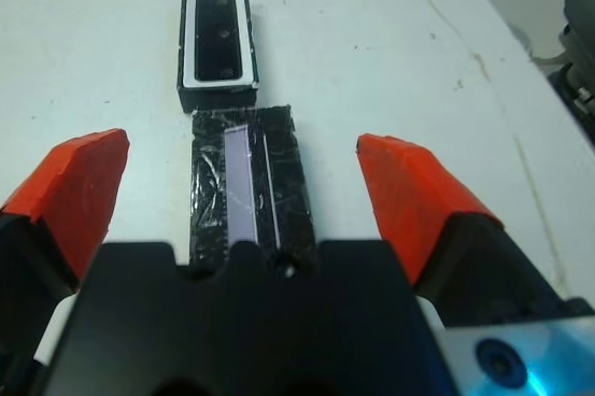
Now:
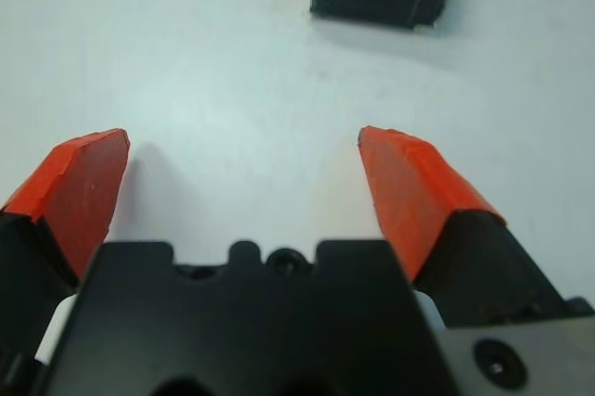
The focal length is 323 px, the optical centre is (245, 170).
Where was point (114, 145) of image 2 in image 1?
on the gripper
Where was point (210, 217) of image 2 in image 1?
hidden
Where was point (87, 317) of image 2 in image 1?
on the gripper
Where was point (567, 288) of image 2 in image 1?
hidden
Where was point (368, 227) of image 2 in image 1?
hidden
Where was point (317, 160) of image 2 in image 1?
hidden
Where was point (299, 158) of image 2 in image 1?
hidden
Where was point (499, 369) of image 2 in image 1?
on the gripper
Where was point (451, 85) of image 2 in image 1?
hidden
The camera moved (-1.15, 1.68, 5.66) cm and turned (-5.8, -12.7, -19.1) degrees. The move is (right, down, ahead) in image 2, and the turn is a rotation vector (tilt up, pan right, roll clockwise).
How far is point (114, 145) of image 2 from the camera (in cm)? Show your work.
Match in image 1: it moves with the camera, so can't triangulate
Estimated depth ≈ 11.6 cm
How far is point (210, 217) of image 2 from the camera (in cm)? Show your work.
Match in image 1: hidden, so can't triangulate
Estimated depth ≈ 13.3 cm
